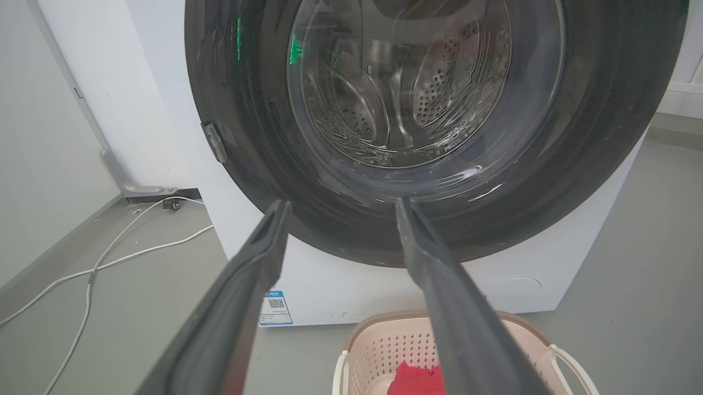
1. Need the farther of the door seen at (549, 192) and the surface at (151, 136) from the camera.
surface at (151, 136)
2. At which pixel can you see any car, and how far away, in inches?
Not visible
